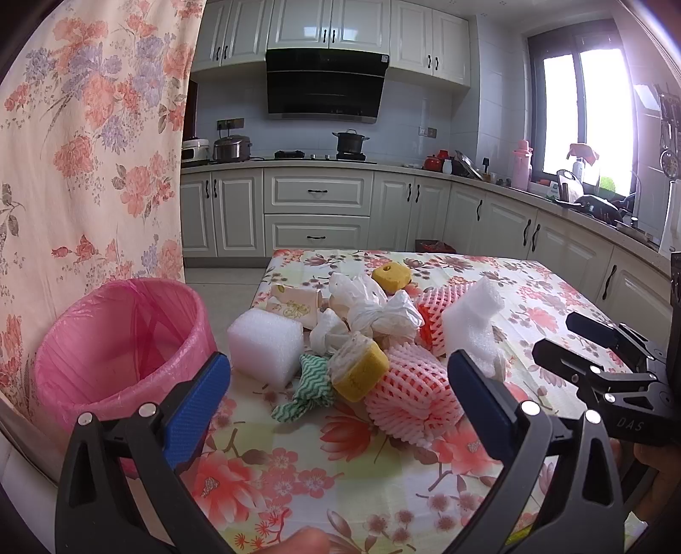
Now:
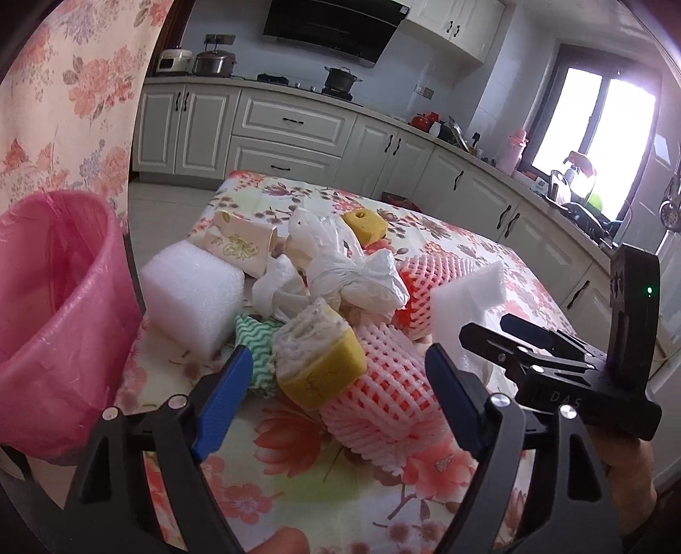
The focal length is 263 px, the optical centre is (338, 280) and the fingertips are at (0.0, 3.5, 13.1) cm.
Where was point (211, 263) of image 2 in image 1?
[278, 320]
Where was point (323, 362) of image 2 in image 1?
[358, 365]
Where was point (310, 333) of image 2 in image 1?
[350, 351]
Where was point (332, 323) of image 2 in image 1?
[362, 342]
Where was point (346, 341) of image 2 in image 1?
[372, 350]
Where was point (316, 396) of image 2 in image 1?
[357, 390]
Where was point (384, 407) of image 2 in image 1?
[406, 392]
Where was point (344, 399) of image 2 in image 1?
[379, 393]
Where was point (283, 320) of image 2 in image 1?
[334, 353]
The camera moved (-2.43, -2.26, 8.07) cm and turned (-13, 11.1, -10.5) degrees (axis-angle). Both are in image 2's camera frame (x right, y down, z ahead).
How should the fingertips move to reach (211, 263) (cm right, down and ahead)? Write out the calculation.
Same point in image 1: (278, 320)
Lens distortion: too large to triangulate
Depth: about 17.6 cm
Right of the camera: about -9.3 cm
Down from the camera: about -1.3 cm
Offset = (right, down, depth) - fingertips = (-9.3, -1.3, 17.6) - (0.0, 3.5, 13.1) = (-9.3, -4.8, 4.5) cm
Between the fingers? no
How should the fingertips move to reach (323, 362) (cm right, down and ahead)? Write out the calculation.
Same point in image 1: (358, 365)
Lens distortion: small
Corrected for the turn = (358, 365) rotated by (13, -11.1, 10.5) degrees = (297, 301)
Parallax in y = 301 - 362 = -61 px
Pixels from centre = 301 - 280 = 21 px
Depth = (focal length * move down - pixels from centre * move ahead) / parallax = (263 * (-2.26) - 21 * 8.07) / (-61) = (-594.38 - 169.47) / (-61) = -763.85 / (-61) = 12.5 cm
Right of the camera = (x - centre x) * depth / focal length = (323 - 338) * 12.5 / 263 = -0.7 cm
Down from the camera = (y - centre y) * depth / focal length = (362 - 280) * 12.5 / 263 = 3.9 cm
Offset = (right, down, depth) - fingertips = (-0.7, 3.9, 12.5) - (0.0, 3.5, 13.1) = (-0.7, 0.4, -0.6) cm
Between the fingers? yes
